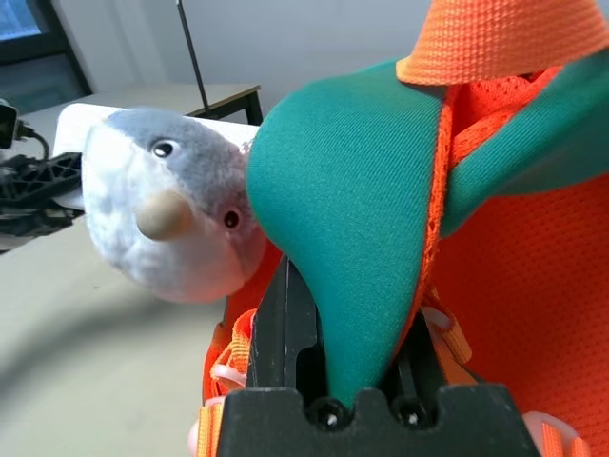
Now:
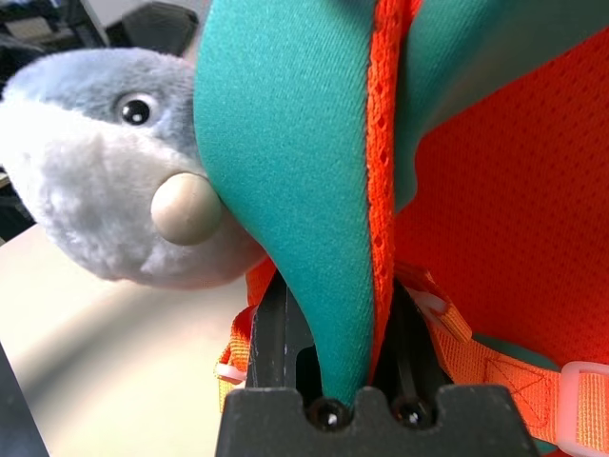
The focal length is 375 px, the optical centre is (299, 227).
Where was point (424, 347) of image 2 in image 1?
on the gripper
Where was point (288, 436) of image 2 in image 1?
on the gripper
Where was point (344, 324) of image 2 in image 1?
moved
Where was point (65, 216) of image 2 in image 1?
moved
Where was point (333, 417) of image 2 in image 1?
on the gripper
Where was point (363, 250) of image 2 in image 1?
moved
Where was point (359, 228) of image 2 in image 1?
moved
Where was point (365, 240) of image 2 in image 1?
moved
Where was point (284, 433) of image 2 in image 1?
on the gripper
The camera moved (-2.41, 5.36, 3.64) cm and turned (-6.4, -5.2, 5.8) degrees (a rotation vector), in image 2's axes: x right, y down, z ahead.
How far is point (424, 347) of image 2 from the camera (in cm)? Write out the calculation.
Match in image 1: it moves with the camera, so can't triangulate
Estimated depth ≈ 8.1 cm
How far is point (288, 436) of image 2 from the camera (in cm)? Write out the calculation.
Match in image 1: it moves with the camera, so can't triangulate
Estimated depth ≈ 6.1 cm
